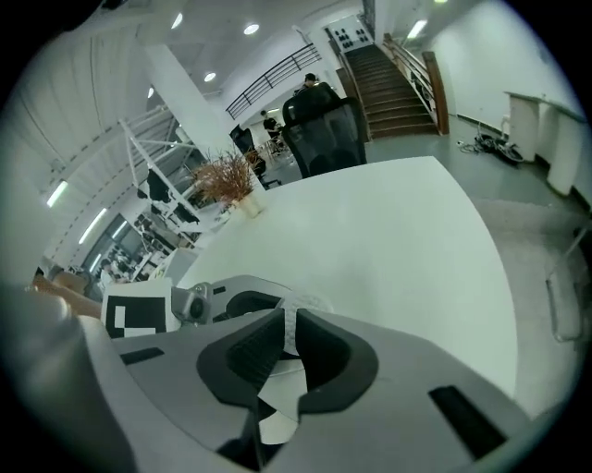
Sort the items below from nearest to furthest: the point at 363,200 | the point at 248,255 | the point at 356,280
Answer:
the point at 356,280 < the point at 363,200 < the point at 248,255

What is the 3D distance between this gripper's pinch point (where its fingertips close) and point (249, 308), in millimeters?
85

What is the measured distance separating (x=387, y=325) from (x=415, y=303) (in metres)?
0.05

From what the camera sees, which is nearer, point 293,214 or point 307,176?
point 293,214

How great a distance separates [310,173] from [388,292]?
0.91 metres

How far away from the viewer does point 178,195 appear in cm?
100.7

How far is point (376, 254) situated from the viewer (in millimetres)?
203

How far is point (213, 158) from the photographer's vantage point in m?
1.10

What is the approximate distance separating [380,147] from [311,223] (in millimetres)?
2271

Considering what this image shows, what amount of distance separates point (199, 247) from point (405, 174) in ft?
9.73

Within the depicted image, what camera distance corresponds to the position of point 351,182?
366mm

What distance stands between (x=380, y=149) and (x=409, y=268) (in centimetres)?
227.9

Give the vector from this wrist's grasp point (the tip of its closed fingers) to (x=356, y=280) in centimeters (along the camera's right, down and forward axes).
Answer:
(10.0, 0.7, 8.6)

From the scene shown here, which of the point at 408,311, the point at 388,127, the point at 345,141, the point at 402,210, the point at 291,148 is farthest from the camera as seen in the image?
the point at 388,127

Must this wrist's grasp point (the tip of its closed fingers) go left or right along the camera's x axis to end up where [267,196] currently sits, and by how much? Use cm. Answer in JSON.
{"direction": "left", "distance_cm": 10.3}

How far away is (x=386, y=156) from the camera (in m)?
1.44

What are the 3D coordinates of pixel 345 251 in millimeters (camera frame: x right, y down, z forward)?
(91, 21, 236)

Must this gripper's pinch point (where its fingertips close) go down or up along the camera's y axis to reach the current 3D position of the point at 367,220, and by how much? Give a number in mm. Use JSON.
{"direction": "up", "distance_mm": 92}

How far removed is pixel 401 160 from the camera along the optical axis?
32.9 cm

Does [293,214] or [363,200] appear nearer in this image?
[363,200]

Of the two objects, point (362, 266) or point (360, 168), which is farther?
point (360, 168)

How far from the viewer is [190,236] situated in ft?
8.70

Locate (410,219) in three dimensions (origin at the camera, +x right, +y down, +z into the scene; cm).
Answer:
(21.1, -3.7, 20.8)

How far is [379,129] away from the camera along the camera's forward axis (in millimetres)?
1800

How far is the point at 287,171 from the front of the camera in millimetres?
2802

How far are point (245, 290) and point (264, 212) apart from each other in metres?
0.37

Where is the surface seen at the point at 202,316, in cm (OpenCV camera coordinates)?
(-9.1, 7.6, 11.5)
